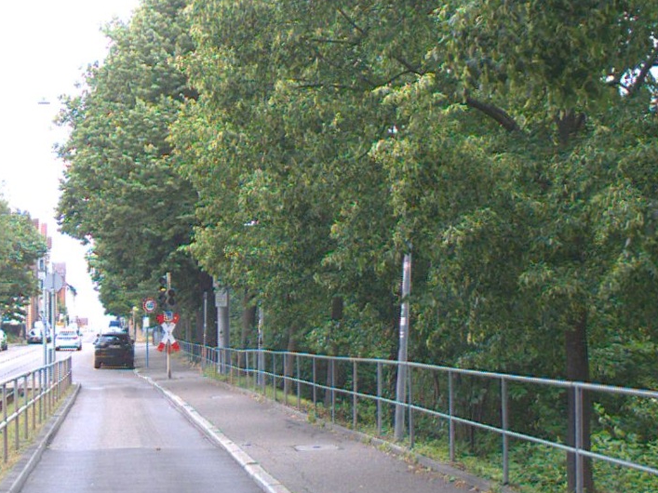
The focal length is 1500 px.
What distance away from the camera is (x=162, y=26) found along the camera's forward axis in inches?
1742

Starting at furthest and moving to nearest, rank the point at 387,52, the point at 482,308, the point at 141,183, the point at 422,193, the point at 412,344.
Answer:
the point at 141,183
the point at 412,344
the point at 482,308
the point at 387,52
the point at 422,193

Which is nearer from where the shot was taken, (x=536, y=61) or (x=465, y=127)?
(x=536, y=61)

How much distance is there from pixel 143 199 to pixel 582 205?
101 ft

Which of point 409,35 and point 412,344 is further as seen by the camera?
point 412,344

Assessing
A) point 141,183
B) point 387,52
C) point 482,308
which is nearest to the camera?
point 387,52

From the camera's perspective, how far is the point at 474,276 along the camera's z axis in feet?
40.7

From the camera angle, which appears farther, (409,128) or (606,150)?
(409,128)

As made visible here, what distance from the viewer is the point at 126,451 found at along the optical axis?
19221mm

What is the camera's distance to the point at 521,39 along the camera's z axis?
663 centimetres

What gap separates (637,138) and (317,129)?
9.60 feet

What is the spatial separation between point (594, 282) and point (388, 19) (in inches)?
154

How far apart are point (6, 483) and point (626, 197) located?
6269 mm

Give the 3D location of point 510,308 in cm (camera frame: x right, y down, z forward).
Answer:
(172, 57, 1468)

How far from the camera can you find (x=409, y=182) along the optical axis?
39.5ft

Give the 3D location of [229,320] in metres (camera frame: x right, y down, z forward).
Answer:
(-3.34, 2.36, 50.29)

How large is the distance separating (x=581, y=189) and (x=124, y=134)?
3083cm

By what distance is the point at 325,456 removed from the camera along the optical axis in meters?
17.0

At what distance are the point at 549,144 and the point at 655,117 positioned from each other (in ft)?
4.12

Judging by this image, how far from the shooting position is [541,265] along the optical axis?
12.2 meters

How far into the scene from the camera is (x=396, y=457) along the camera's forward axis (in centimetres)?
1646

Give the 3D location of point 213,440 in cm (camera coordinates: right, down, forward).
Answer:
(-165, 265, 2143)

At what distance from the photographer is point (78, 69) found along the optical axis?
64.0 m
